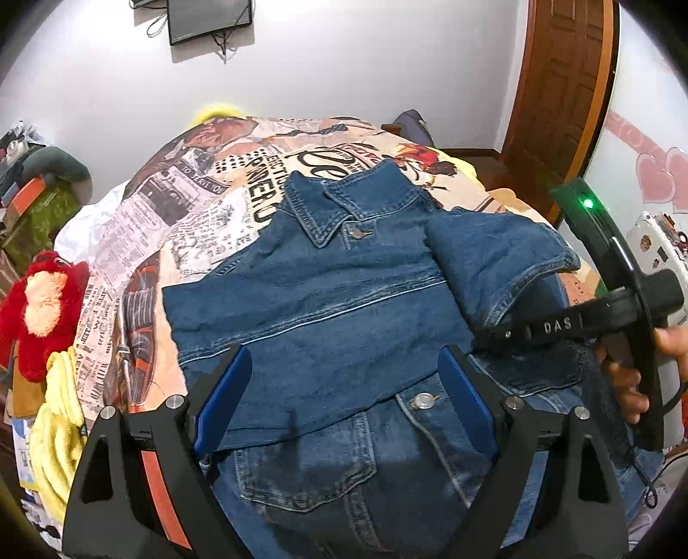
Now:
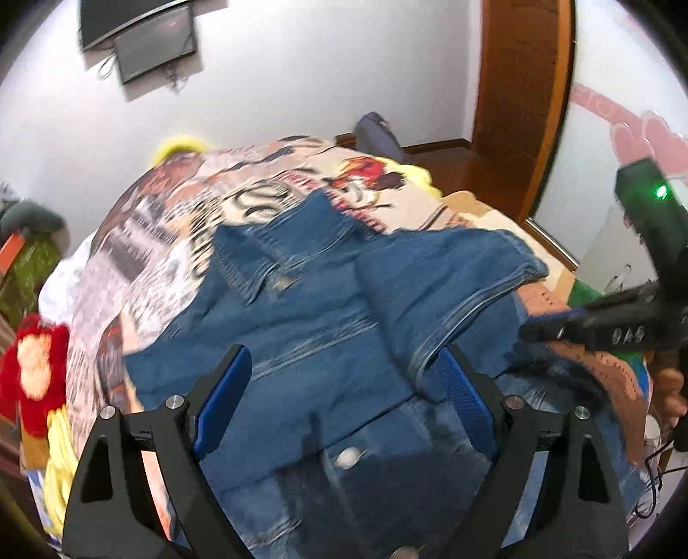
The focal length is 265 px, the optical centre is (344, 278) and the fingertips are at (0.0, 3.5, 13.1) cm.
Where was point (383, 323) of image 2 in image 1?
[454, 280]
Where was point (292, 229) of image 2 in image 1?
[364, 189]
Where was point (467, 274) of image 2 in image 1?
[524, 249]
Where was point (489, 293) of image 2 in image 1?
[542, 268]
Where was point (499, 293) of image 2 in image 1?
[549, 271]
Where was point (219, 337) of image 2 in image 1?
[283, 278]
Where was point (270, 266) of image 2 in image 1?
[344, 216]
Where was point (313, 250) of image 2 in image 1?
[383, 210]
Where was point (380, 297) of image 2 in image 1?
[453, 258]
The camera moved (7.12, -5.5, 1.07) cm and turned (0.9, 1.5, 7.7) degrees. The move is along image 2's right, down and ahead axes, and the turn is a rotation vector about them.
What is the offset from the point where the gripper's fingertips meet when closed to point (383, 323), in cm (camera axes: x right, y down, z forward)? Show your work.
Match in image 1: (454, 280)
Lens distortion: too large to triangulate
Depth: about 25.9 cm
Right of the camera = (x - centre x) * depth / focal length = (383 - 344) * 25.9 / 265 = 3.8 cm
Down from the camera = (y - centre y) * depth / focal length = (323 - 278) * 25.9 / 265 = 4.4 cm
Offset = (right, down, depth) - fingertips = (3.8, 4.4, 25.9) - (0.0, 3.5, 13.1) = (3.8, 0.9, 12.8) cm
Between the fingers? no
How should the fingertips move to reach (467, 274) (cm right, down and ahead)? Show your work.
Match in image 1: (524, 249)
Lens distortion: too large to triangulate
Depth: about 25.9 cm
Right of the camera: about 13.0 cm
Down from the camera: about -0.4 cm
Offset = (right, down, depth) - fingertips = (13.0, -0.4, 25.9) - (0.0, 3.5, 13.1) = (13.0, -3.9, 12.8) cm
Between the fingers? no
